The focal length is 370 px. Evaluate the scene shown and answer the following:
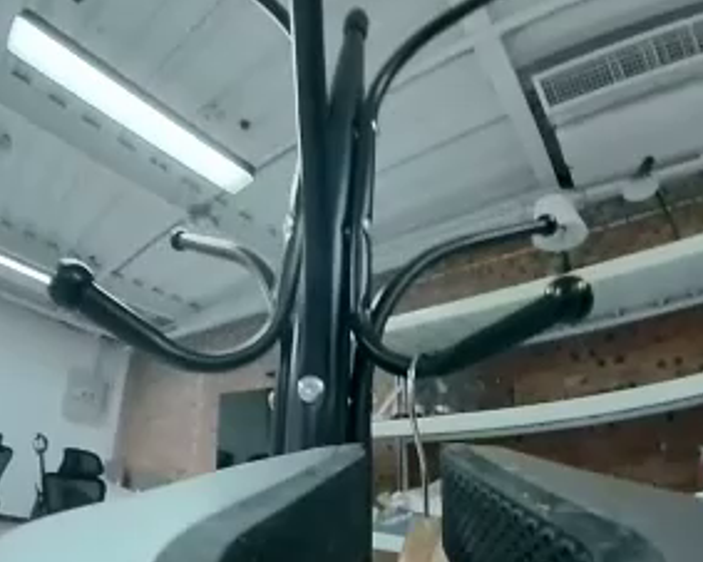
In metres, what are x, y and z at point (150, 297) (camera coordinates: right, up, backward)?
(-2.250, -0.186, -4.017)

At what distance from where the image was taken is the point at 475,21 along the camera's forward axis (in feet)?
3.77

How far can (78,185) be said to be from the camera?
2.46 m

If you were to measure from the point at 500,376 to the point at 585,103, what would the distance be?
1.38 m

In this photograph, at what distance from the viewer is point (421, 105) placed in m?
1.77

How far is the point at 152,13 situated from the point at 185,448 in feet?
11.36

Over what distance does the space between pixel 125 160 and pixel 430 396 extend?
2244 mm

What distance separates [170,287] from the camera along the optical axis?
3.95m

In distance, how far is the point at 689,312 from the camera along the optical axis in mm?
1299

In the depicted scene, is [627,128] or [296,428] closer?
[296,428]

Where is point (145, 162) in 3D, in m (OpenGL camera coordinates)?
(-1.285, 0.715, -2.153)

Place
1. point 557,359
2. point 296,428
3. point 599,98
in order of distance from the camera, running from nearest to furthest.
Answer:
point 296,428, point 599,98, point 557,359

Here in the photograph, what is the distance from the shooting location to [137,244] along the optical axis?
3176 millimetres

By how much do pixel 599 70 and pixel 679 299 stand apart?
106.6 centimetres

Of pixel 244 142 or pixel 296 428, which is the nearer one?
pixel 296 428

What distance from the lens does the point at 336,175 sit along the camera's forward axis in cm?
22.1

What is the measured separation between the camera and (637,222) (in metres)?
1.60

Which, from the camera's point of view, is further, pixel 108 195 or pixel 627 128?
pixel 108 195

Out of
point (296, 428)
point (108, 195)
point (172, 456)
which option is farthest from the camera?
point (172, 456)

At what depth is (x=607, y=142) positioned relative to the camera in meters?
1.45

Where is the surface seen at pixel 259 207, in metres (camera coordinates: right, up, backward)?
(-0.655, 0.515, -2.624)

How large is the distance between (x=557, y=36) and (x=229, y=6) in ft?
4.70

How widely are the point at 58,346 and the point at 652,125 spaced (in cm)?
595.4
